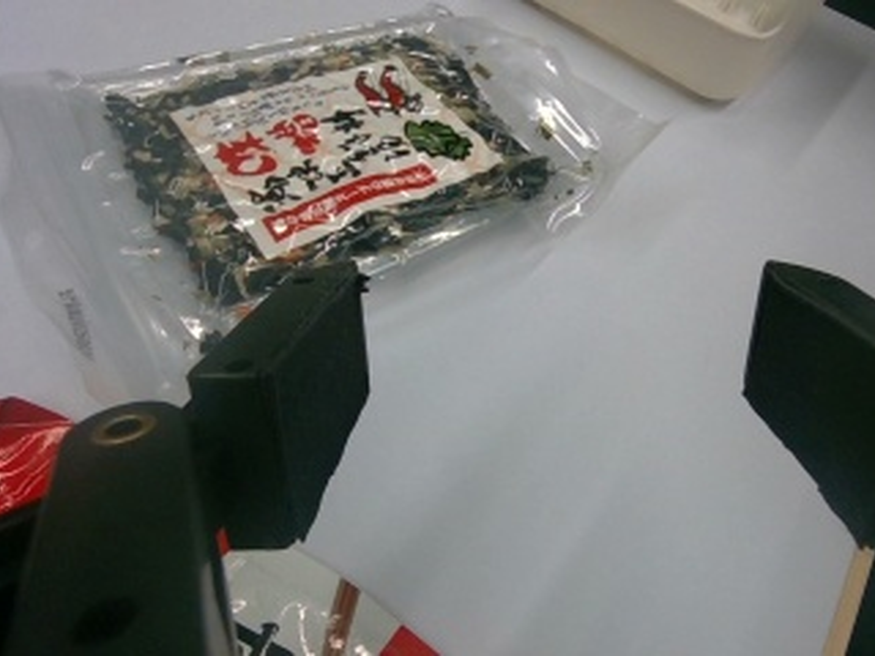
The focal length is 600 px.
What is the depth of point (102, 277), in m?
0.219
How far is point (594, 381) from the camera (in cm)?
24.8
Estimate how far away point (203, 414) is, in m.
0.073
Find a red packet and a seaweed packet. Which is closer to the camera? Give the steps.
Red packet: pixel (1, 433), depth ≈ 18.4 cm
Seaweed packet: pixel (209, 170), depth ≈ 25.2 cm
Compare the depths: 18.4 < 25.2
Answer: red packet
